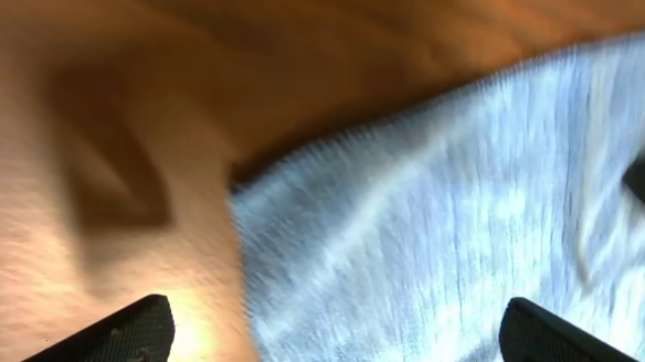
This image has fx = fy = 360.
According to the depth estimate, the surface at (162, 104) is 4 in from the camera.
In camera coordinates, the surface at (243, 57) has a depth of 4 in.
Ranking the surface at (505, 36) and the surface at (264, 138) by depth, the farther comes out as the surface at (505, 36).
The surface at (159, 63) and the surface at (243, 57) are 1 in apart.
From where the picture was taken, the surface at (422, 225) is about 6 in away.
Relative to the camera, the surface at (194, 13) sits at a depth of 4 in.
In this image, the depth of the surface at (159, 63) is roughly 4 in.
